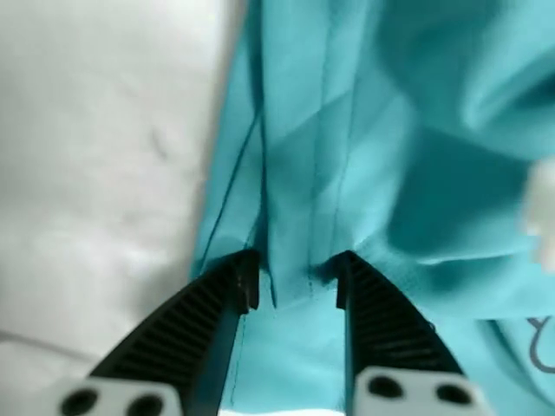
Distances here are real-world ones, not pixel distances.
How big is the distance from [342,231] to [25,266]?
10.9cm

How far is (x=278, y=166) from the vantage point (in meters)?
0.119

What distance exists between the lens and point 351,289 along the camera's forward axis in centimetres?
10.5

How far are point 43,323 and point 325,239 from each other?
0.108 metres

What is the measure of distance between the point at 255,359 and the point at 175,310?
0.071m

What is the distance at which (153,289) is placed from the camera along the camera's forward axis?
0.148 meters

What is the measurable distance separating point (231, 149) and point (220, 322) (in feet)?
0.166

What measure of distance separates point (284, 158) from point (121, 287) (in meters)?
0.079

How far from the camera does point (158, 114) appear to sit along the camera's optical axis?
0.371ft

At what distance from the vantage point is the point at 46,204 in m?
0.129

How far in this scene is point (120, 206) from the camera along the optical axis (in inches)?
5.12

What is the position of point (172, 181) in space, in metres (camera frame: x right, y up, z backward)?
(-0.031, 0.007, -0.126)

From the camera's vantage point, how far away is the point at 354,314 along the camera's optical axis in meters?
0.096

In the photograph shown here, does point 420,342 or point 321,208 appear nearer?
point 420,342

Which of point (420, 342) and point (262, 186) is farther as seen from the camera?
point (262, 186)

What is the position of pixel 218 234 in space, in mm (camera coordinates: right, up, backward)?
(-17, -10, -131)

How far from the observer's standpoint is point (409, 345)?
0.282 ft

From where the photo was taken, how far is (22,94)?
0.355 ft

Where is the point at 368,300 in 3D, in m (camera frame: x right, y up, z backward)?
(0.025, -0.025, -0.100)

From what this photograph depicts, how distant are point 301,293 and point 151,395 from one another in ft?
0.243
